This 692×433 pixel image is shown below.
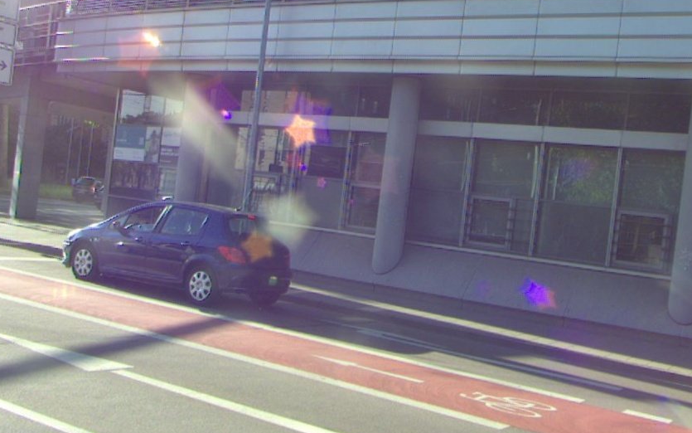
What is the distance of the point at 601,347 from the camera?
41.1 feet

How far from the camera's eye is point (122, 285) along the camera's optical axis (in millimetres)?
13910

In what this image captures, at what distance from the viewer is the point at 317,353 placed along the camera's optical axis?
9.64 meters

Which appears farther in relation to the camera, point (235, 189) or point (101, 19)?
point (101, 19)

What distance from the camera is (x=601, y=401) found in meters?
8.82

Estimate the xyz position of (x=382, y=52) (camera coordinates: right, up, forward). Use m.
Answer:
(0.75, 3.16, 16.49)

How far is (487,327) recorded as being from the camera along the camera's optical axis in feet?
44.1

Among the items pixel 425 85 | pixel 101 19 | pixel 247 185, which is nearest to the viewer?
pixel 425 85

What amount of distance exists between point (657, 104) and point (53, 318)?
35.7 ft

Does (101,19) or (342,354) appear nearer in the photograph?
(342,354)

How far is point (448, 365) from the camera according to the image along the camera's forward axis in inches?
393

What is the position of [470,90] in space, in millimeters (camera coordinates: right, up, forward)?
(2565, 2485, 16783)

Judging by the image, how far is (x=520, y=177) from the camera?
16.3m

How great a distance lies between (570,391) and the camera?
30.4ft

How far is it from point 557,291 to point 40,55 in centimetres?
1694

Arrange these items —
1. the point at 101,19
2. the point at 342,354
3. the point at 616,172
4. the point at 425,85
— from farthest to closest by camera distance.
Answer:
the point at 101,19
the point at 425,85
the point at 616,172
the point at 342,354

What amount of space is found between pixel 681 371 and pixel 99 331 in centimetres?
772

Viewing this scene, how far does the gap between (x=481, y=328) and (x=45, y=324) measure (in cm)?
683

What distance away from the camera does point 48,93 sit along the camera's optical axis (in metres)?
27.6

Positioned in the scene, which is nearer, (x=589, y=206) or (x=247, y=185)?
(x=589, y=206)

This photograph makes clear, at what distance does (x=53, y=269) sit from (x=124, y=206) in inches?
385

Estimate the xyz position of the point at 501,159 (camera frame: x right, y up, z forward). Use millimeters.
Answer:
(3190, 1112, 16582)

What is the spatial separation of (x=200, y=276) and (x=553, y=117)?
753 centimetres
